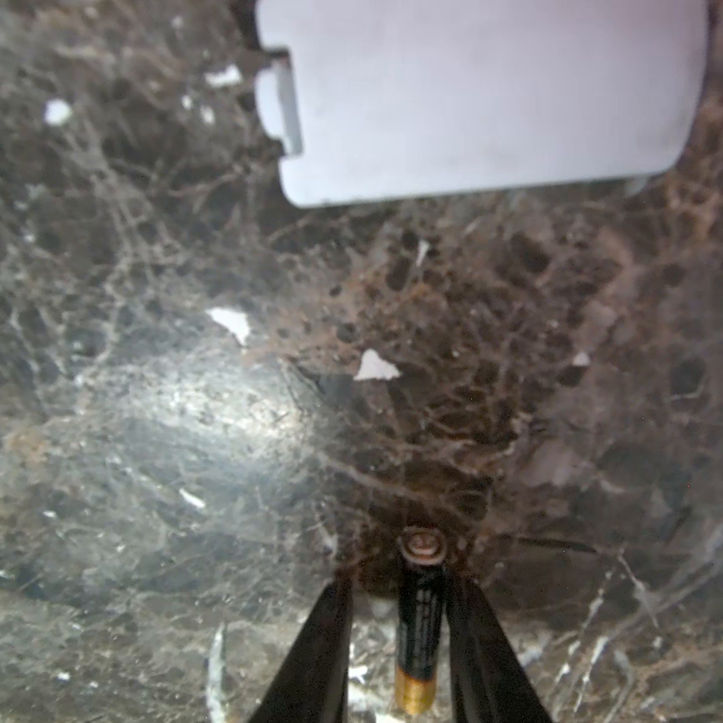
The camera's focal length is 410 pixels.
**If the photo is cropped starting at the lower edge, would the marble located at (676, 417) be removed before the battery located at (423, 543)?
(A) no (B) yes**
(A)

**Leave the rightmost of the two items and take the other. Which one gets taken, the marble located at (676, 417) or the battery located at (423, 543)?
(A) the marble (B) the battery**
(B)

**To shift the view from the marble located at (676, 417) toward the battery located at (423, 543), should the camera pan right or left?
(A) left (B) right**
(A)

